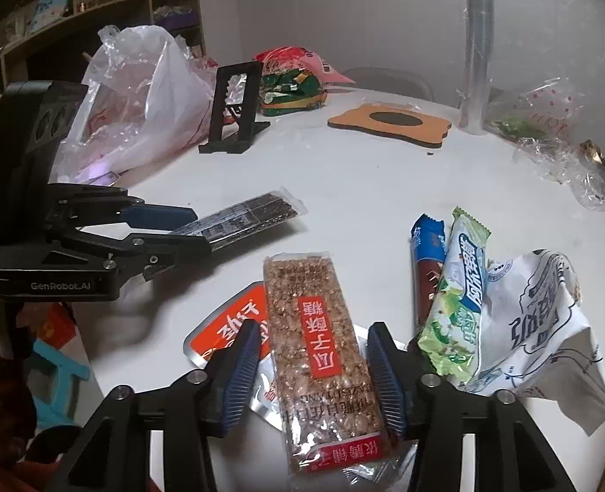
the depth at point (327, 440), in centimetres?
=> 8.3 centimetres
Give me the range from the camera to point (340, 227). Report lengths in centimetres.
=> 20.6 centimetres
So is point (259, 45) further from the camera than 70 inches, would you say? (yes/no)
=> no
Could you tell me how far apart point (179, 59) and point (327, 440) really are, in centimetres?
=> 46.2 centimetres
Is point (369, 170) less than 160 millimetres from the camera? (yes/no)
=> no
